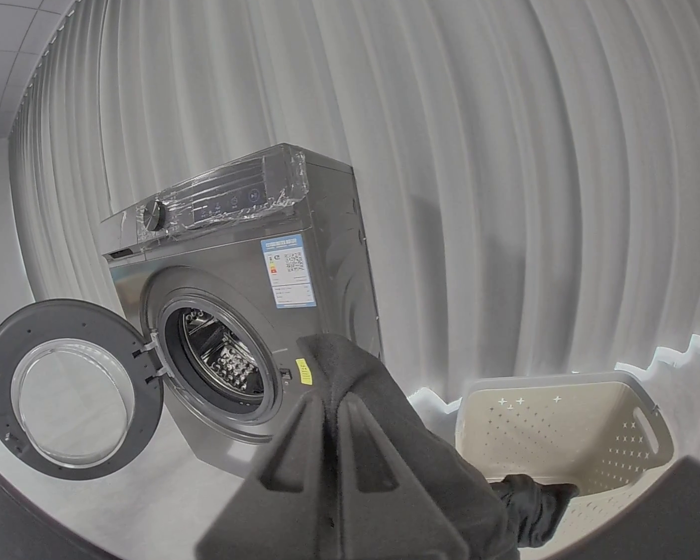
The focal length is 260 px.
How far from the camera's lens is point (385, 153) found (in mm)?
685

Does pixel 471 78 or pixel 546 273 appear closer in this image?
pixel 471 78

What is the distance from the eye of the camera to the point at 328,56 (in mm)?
569

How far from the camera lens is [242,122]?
0.75 m

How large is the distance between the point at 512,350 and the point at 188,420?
3.256ft

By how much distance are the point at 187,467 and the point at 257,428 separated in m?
0.50

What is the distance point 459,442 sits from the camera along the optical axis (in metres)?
0.41

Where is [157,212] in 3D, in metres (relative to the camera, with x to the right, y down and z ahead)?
(-0.347, -0.117, 0.383)

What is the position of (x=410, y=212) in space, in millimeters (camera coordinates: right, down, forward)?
(182, -200, 750)

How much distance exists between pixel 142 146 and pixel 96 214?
2.003ft

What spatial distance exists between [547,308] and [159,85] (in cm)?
163.6

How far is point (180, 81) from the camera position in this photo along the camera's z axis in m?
0.70

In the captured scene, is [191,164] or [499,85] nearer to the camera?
[499,85]

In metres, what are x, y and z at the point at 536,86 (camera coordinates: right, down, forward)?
(0.507, -0.490, 0.489)

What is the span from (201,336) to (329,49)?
0.93 meters

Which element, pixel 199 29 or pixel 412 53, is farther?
pixel 199 29

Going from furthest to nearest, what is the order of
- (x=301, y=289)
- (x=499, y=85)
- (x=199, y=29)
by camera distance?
(x=199, y=29) → (x=499, y=85) → (x=301, y=289)

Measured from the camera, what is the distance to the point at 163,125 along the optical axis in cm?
78.4

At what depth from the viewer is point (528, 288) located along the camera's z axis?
66.2 centimetres

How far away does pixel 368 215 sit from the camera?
0.72 m

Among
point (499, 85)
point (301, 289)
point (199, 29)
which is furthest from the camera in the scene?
point (199, 29)

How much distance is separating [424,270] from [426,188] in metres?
0.25

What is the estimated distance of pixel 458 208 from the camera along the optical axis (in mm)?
676
